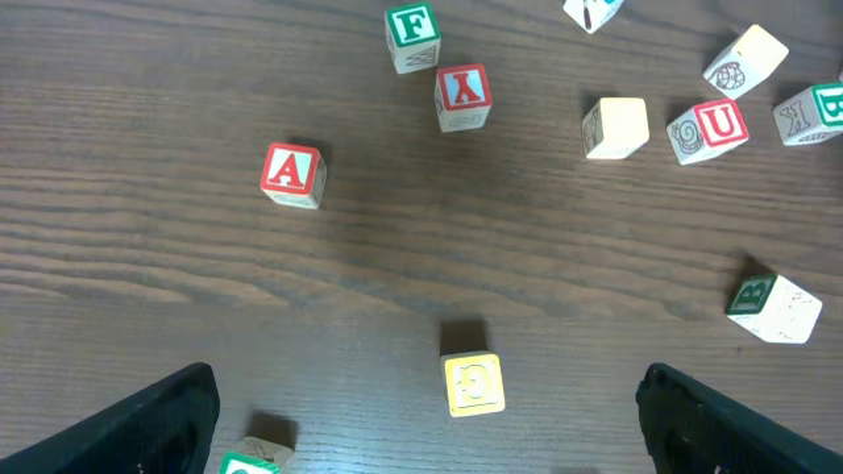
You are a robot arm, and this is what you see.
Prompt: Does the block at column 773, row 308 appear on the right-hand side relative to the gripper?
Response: yes

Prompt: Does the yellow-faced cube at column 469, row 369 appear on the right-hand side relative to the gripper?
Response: yes

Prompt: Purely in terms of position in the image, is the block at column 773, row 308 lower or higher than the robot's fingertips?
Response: In the image, the block at column 773, row 308 appears higher than the robot's fingertips.

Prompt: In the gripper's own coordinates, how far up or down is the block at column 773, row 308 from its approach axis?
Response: The gripper's vertical error to the block at column 773, row 308, expressed in its own frame, is 75 mm down.

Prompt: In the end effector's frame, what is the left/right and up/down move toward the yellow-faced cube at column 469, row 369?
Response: Shift 25 mm to the right and 95 mm down.

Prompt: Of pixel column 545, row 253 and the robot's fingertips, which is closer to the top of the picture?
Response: Pixel column 545, row 253 is closer to the top edge than the robot's fingertips.

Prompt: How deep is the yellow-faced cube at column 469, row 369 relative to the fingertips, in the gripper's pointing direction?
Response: The yellow-faced cube at column 469, row 369 is 107 mm ahead.

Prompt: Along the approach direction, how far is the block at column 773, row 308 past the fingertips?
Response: Approximately 135 mm.

